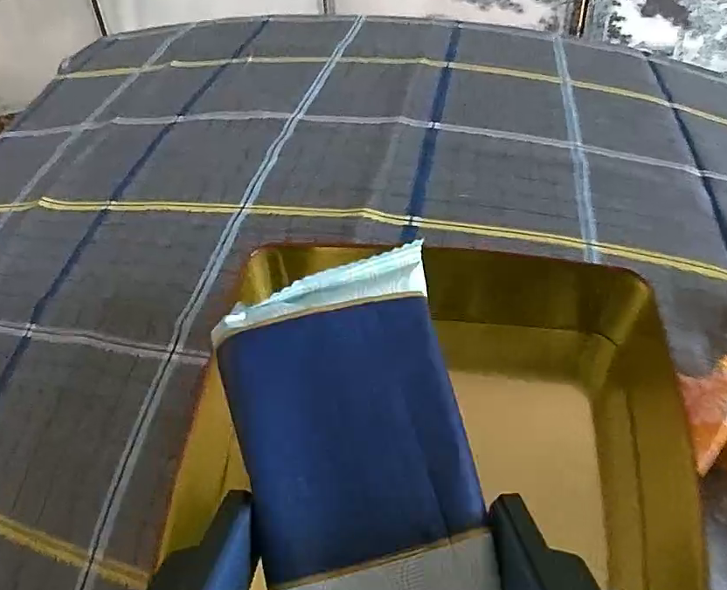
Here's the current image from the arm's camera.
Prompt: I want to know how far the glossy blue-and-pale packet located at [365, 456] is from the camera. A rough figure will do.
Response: ~11 cm

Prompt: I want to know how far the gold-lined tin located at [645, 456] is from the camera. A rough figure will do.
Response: ~20 cm

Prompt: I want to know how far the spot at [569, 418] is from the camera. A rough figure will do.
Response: ~23 cm

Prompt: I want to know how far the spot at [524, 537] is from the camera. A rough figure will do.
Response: ~9 cm

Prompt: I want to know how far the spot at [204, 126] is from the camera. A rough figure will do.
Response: ~41 cm

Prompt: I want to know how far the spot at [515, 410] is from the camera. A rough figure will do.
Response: ~23 cm

